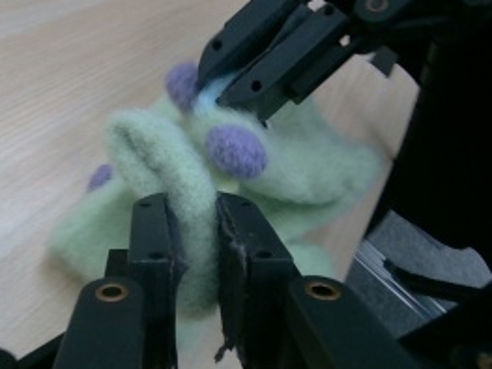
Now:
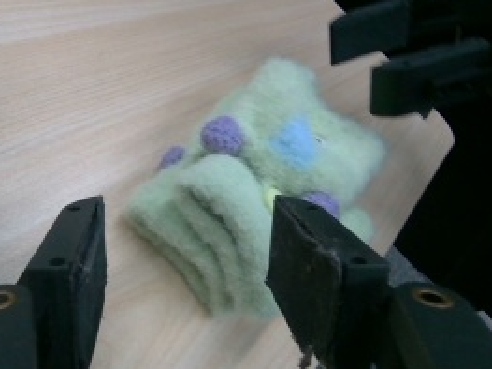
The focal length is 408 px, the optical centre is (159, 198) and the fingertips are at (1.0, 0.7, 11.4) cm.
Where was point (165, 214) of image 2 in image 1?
[88, 250]
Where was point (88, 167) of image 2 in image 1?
[6, 211]
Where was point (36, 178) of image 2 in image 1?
out of view
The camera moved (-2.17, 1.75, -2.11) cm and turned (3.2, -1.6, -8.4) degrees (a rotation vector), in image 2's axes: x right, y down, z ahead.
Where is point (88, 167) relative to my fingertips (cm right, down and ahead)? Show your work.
Match in image 1: (6, 211)
Lens distortion: small
Without the rotation = (6, 211) rotated by (-3.2, 1.6, 8.4) degrees = (17, 212)
Parallax in x = 17 - 88 = -71 px
Pixels from centre = 17 - 159 = -142 px
Depth = (focal length * move right - pixels from centre * move ahead) / parallax = (408 * (-2.17) - (-142) * (-2.11)) / (-71) = (-885.36 - 299.62) / (-71) = -1184.98 / (-71) = 16.7 cm
Right of the camera = (x - centre x) * depth / focal length = (88 - 159) * 16.7 / 408 = -2.9 cm
Down from the camera = (y - centre y) * depth / focal length = (167 - 198) * 16.7 / 408 = -1.3 cm
From the fingertips = (right, down, depth) - fingertips = (-2.9, -1.3, 16.7) - (1.0, 0.7, 11.4) = (-3.9, -2.0, 5.3) cm
Would the fingertips close on that exact spot? no
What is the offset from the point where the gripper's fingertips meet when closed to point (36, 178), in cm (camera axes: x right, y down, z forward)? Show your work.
Match in image 1: out of view, so can't triangulate
Depth: about 15.1 cm
Right of the camera = (x - centre x) * depth / focal length = (36 - 159) * 15.1 / 408 = -4.6 cm
Down from the camera = (y - centre y) * depth / focal length = (178 - 198) * 15.1 / 408 = -0.7 cm
From the fingertips = (right, down, depth) - fingertips = (-4.6, -0.7, 15.1) - (1.0, 0.7, 11.4) = (-5.6, -1.4, 3.7) cm
Would the fingertips close on that exact spot? no
